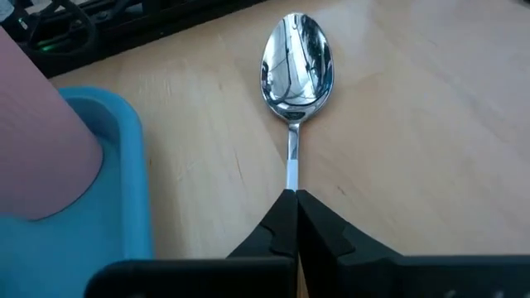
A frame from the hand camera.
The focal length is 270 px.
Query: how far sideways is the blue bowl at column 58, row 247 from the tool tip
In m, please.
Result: left 0.097 meters
